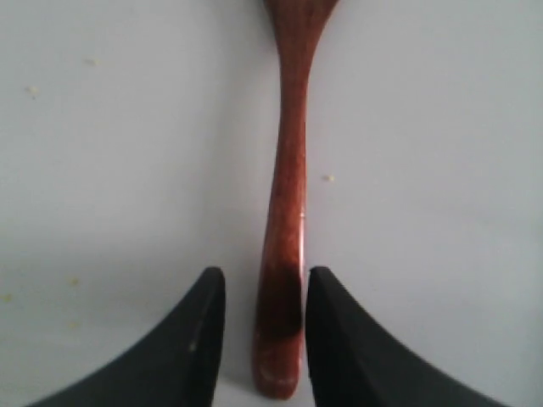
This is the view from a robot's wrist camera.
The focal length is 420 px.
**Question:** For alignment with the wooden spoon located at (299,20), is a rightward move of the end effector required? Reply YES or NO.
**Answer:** YES

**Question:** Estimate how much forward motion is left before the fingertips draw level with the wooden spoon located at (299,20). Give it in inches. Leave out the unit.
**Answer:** 2.1

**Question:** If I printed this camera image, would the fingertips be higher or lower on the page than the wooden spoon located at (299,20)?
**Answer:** lower

